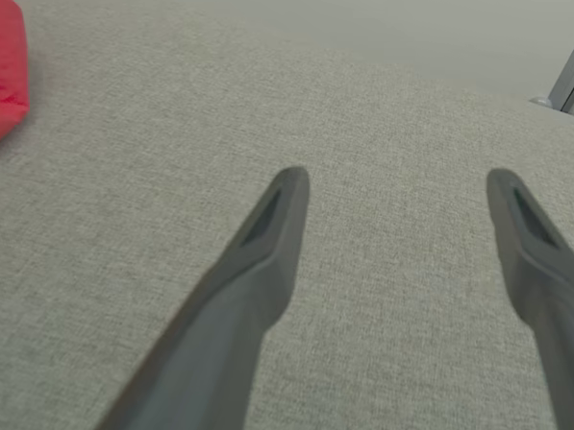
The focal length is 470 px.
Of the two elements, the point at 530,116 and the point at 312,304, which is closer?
the point at 312,304

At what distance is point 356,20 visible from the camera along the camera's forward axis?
0.661m

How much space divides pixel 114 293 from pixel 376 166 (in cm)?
14.4

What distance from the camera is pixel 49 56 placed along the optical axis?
0.329 meters

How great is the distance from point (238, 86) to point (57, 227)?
0.144 metres

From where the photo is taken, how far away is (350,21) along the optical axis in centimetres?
66.5

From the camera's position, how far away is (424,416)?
0.182m

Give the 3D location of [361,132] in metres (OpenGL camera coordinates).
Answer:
(0.047, 0.052, -0.300)

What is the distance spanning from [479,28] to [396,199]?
47.9cm

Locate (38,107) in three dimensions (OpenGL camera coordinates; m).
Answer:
(-0.132, 0.059, -0.288)

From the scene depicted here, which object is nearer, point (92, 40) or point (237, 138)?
point (237, 138)

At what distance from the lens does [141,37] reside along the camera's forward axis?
1.182 feet

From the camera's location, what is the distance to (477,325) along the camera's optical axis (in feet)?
0.678

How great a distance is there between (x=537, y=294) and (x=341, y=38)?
67.7 cm

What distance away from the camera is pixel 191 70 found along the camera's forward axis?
335 millimetres

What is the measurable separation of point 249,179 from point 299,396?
115 mm

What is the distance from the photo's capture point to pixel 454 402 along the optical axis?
185 mm

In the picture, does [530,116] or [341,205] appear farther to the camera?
[530,116]

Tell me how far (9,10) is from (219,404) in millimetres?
275

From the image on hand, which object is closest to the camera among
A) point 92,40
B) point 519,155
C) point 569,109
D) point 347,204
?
point 347,204

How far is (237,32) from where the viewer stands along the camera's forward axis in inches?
15.35

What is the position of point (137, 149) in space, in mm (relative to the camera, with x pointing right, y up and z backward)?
(-76, 35, -269)

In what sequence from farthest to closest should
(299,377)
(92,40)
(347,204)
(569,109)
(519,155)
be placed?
(569,109)
(92,40)
(519,155)
(347,204)
(299,377)
